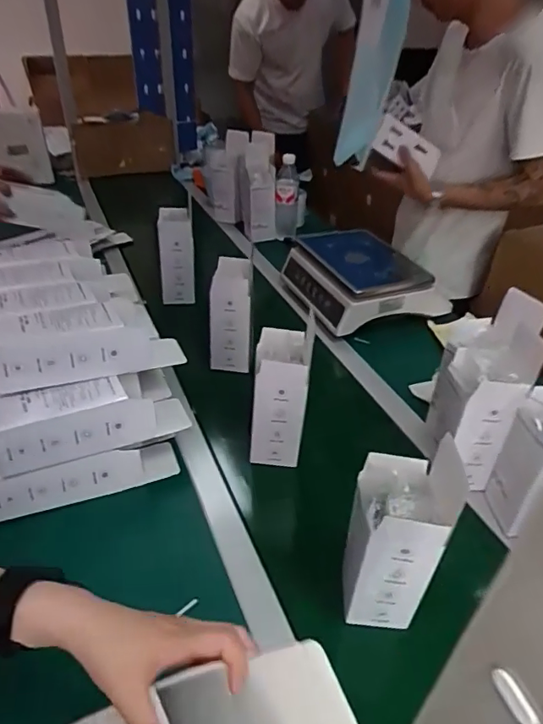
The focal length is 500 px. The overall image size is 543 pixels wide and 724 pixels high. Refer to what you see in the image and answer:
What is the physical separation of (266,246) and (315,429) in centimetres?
61.3

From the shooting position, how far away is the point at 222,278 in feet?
2.745

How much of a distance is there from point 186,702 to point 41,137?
1690 mm

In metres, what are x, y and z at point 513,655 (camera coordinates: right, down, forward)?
(0.082, 0.100, 0.169)

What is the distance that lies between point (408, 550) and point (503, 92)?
81.9cm

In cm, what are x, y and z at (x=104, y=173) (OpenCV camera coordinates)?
(-58.2, -65.6, 173.7)

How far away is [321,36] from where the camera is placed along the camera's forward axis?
183.4 cm

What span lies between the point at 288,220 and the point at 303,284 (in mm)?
390

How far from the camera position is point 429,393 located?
0.844 meters

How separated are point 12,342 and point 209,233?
935 millimetres

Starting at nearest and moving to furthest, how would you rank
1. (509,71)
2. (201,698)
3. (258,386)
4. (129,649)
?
(129,649) < (201,698) < (258,386) < (509,71)

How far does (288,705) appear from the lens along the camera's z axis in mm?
343

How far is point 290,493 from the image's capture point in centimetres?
108.6

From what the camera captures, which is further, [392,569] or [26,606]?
[392,569]

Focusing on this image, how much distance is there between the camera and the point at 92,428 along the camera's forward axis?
633mm

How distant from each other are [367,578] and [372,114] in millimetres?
472

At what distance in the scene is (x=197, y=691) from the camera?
15.56 inches

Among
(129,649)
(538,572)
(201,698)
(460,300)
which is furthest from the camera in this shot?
(460,300)

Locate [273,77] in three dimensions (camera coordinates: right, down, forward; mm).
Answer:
(9, -1160, 2030)

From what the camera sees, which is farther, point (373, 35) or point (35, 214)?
point (35, 214)

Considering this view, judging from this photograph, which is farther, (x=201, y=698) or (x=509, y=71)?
(x=509, y=71)

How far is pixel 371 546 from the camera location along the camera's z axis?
481 millimetres

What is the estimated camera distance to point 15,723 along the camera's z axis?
0.469m
